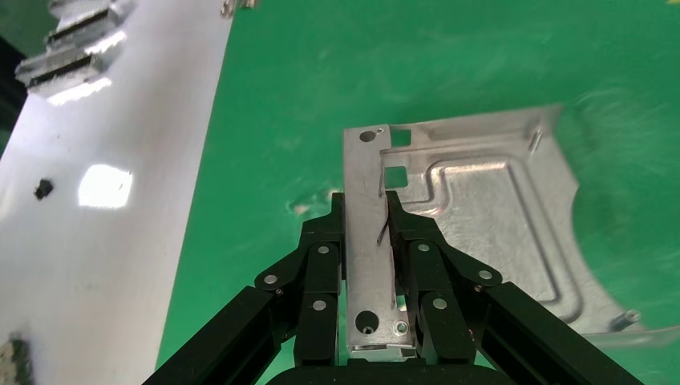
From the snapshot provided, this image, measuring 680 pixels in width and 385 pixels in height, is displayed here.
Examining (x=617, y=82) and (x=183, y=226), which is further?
(x=183, y=226)

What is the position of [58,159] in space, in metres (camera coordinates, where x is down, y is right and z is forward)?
(-0.054, -0.404, 0.493)

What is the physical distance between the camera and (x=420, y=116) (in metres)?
0.217

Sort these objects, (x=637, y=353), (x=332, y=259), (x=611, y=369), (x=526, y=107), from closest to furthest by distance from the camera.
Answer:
(x=611, y=369) < (x=332, y=259) < (x=637, y=353) < (x=526, y=107)

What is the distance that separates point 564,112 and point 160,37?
56.3 centimetres

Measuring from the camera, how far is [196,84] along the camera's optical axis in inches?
18.40

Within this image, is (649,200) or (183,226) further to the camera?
(183,226)

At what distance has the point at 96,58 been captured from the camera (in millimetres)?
546

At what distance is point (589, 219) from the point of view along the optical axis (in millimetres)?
174

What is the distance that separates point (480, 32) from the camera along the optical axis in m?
0.223

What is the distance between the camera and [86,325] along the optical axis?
367 mm

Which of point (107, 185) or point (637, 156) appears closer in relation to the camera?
point (637, 156)

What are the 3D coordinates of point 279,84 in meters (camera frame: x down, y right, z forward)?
(-0.083, -0.045, 0.258)

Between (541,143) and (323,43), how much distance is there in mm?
164

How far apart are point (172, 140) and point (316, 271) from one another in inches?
15.69

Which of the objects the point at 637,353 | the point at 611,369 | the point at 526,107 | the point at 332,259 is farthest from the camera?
the point at 526,107

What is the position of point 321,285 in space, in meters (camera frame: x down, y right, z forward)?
(0.026, -0.006, 0.103)

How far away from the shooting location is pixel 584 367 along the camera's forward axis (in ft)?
0.244

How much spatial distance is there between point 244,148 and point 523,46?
0.631 feet

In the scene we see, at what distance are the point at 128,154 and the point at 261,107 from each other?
0.296 m

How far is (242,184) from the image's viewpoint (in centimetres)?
23.6

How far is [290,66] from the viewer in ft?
0.854

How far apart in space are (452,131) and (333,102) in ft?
0.272
